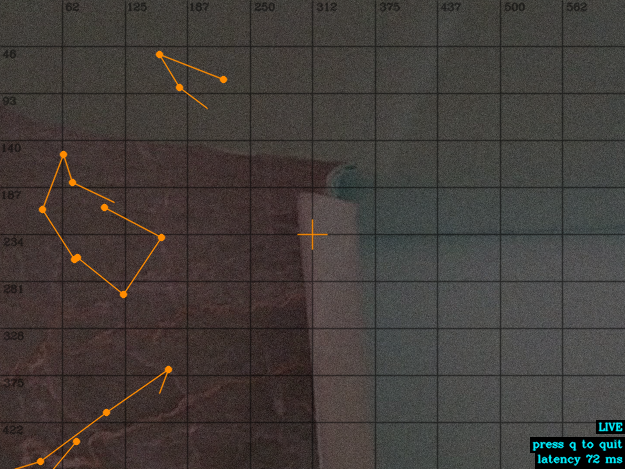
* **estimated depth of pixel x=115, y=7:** 13 centimeters
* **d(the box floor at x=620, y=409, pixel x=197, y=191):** 9 centimeters
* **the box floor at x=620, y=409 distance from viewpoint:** 12 centimeters
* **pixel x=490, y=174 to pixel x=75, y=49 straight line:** 8 centimeters
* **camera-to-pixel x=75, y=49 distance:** 13 centimeters
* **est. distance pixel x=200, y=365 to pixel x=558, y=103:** 9 centimeters
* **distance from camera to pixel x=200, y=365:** 13 centimeters
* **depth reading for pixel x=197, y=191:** 13 centimeters
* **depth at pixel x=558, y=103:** 13 centimeters
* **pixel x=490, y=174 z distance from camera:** 13 centimeters
